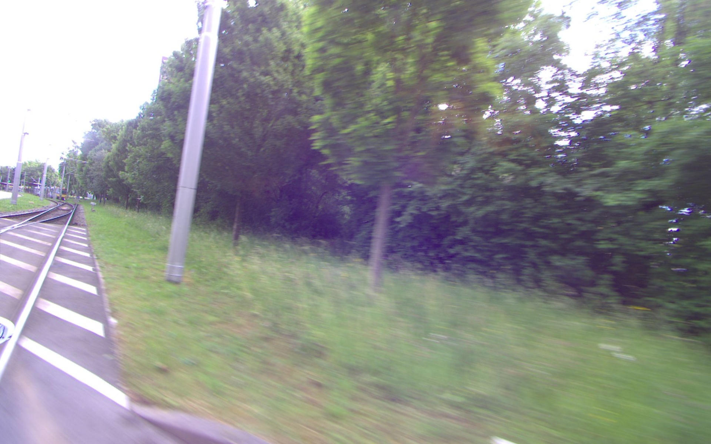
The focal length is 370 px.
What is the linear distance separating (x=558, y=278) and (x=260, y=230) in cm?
2117

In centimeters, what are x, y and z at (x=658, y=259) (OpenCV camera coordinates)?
(618, 54, 750)

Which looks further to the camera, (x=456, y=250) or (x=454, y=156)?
(x=456, y=250)

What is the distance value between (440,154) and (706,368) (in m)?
5.01

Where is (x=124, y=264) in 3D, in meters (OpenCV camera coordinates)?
(-5.46, 0.75, 8.60)

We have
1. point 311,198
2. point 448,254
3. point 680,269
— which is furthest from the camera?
point 311,198

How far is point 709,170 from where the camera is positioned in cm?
669

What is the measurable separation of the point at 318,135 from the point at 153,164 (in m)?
20.8

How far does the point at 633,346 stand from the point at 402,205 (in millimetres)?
7759

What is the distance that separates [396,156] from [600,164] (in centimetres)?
599

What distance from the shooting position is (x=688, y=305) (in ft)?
22.5

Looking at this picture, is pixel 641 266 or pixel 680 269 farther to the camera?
pixel 641 266

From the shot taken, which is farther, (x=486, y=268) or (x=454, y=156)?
(x=486, y=268)

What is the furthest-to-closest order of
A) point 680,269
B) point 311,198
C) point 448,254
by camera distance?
point 311,198, point 448,254, point 680,269

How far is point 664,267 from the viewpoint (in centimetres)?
746

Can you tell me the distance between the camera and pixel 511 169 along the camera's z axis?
9049mm

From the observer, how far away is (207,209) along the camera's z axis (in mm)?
33381

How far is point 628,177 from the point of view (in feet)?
27.4

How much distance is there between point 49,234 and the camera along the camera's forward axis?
1354cm

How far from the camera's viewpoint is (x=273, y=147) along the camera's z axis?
41.2 ft

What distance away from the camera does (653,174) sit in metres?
9.75

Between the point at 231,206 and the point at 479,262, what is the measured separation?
24.3 meters

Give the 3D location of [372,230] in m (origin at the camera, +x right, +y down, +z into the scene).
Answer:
(0.54, -0.05, 13.03)
